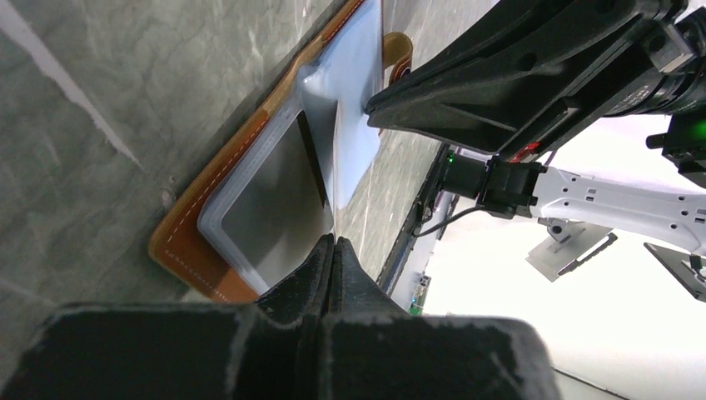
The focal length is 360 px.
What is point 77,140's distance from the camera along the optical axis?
0.077 meters

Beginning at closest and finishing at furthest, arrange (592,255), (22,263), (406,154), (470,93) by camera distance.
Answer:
1. (22,263)
2. (470,93)
3. (406,154)
4. (592,255)

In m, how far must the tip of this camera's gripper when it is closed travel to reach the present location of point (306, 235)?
0.031

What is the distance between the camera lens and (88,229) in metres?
0.085

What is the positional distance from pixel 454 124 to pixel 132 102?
0.543 feet

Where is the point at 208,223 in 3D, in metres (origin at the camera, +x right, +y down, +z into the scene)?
(-0.043, 0.006, 0.107)

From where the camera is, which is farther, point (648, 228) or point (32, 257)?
point (648, 228)

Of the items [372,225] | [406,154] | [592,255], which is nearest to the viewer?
[372,225]

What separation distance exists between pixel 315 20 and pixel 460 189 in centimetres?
45.0

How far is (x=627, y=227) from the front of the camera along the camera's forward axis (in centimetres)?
43.2

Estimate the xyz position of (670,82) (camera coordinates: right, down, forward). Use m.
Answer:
(0.163, -0.061, 0.182)

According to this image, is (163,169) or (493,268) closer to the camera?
(163,169)

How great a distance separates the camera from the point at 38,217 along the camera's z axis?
0.074 metres

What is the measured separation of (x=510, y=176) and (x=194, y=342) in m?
0.539

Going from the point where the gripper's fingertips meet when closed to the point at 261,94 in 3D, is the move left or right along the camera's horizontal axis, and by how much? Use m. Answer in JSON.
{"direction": "left", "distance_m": 0.026}

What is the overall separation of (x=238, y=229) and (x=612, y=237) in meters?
0.884

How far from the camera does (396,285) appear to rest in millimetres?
582

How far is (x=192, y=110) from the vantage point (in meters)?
0.102

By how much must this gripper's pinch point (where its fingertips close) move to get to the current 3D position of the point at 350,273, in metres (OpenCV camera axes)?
(0.006, 0.003, -0.047)

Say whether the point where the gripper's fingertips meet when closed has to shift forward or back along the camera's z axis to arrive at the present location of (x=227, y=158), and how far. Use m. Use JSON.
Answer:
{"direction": "back", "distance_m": 0.036}

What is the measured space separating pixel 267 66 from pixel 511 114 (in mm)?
133

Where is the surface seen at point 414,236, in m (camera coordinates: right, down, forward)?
(0.092, 0.050, 0.532)

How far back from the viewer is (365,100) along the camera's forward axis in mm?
193

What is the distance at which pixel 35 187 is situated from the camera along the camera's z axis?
0.072 metres

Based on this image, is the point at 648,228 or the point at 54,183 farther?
the point at 648,228

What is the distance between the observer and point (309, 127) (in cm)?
14.6

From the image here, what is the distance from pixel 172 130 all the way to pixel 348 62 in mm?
88
